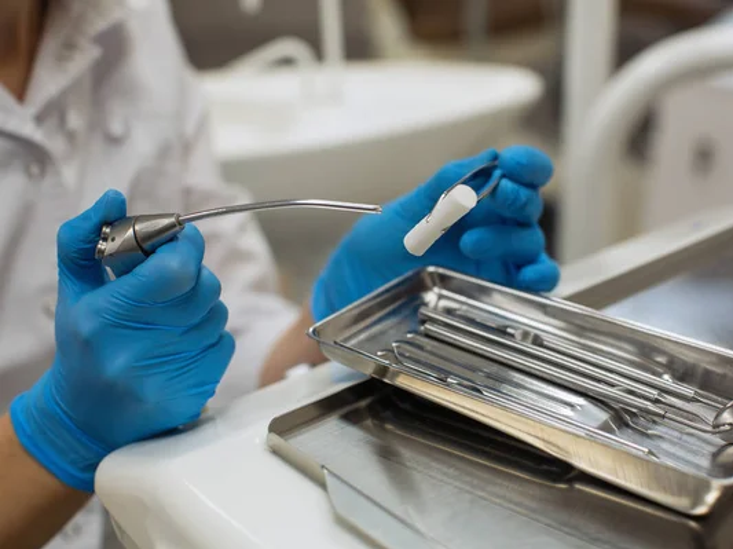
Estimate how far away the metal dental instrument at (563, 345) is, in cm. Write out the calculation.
Opposite edges: (424, 296), (683, 386)
True span ≈ 15.3 cm
Apparent span = √((683 − 424)² + (386 − 296)²) = 274 px
Focal length ≈ 760 px
Distance from the camera = focal length × true span ÷ apparent span = 760 × 15.3 ÷ 274 = 42.4 cm
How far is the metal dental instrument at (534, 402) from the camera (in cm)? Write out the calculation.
Opposite edges: (377, 351), (656, 455)
True span ≈ 14.6 cm
Apparent span = √((656 − 377)² + (455 − 351)²) = 298 px
Distance from the camera = focal length × true span ÷ apparent span = 760 × 14.6 ÷ 298 = 37.2 cm
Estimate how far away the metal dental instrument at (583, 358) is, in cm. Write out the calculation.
Opposite edges: (428, 310), (717, 409)
True span ≈ 15.7 cm
Apparent span = √((717 − 428)² + (409 − 310)²) = 305 px
Distance from the camera = focal length × true span ÷ apparent span = 760 × 15.7 ÷ 305 = 39.1 cm
